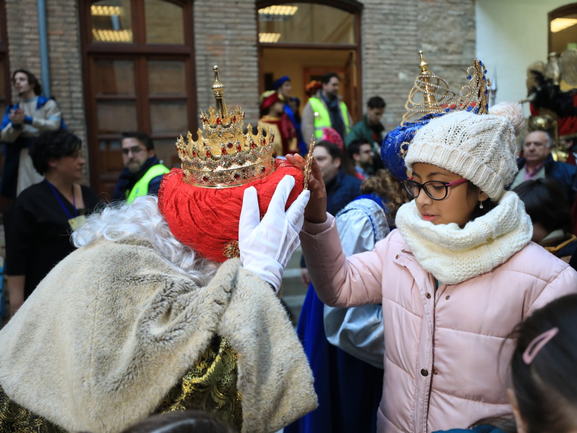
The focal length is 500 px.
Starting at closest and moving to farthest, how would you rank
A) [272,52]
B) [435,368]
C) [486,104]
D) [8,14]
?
[435,368]
[486,104]
[8,14]
[272,52]

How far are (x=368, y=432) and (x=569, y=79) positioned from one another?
8.18 metres

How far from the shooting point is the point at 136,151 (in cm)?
511

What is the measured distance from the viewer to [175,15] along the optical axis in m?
8.20

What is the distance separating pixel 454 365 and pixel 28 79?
21.9ft

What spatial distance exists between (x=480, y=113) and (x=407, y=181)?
2.14 feet

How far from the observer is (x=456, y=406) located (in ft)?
5.34

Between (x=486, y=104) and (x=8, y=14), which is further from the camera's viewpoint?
(x=8, y=14)

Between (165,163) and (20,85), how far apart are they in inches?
98.4

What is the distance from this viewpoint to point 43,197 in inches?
140

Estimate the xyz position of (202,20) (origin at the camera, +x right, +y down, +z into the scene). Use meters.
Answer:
(-1.40, -3.18, 8.02)

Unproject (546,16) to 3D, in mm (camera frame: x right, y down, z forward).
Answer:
(5047, -3908, 9752)

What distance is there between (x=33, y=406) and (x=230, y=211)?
80cm

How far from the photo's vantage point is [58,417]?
1343 millimetres

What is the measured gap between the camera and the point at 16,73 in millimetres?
6488

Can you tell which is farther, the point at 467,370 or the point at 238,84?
the point at 238,84

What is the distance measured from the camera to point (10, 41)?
7.21 meters

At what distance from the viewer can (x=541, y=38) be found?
974 cm

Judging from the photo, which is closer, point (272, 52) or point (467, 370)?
point (467, 370)

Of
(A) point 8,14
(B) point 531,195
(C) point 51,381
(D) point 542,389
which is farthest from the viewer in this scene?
(A) point 8,14

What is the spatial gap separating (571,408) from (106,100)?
27.1 ft

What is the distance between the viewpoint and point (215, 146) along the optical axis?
1748mm

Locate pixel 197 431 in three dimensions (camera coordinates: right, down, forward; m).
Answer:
(-0.16, 0.38, 0.88)
